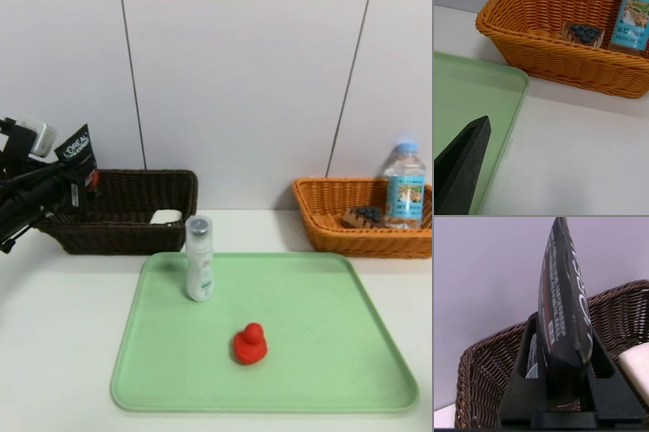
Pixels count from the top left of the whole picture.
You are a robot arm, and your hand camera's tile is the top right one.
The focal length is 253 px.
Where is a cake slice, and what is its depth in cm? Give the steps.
Location: (583, 34)
Edges: (561, 29), (603, 38)
Apparent size = √((603 − 561)² + (38 − 29)²) = 43 px
Real size ≈ 6.9 cm
Depth = focal length × real size / apparent size = 253 × 6.9 / 43 = 40.6 cm
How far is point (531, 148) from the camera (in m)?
0.316
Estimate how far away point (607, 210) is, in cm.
27.6
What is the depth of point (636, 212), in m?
0.278
